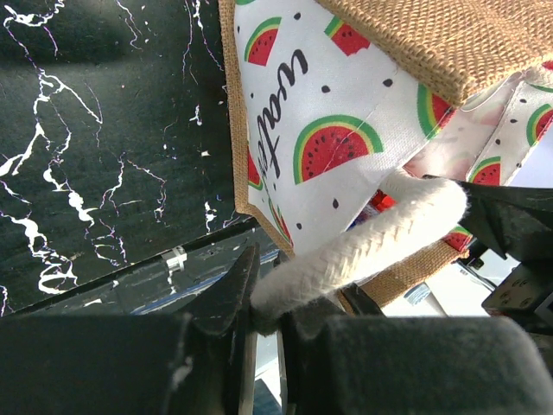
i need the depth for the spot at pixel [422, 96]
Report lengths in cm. approximately 12.3 cm
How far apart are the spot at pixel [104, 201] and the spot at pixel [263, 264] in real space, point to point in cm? approximately 22.6 cm
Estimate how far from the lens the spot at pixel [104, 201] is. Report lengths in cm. approximately 24.3 cm
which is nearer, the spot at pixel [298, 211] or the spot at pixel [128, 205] the spot at pixel [298, 211]
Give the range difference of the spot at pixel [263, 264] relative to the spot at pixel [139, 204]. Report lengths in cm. approximately 16.4 cm
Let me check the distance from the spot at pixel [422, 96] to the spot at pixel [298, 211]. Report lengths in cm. approximately 7.3 cm
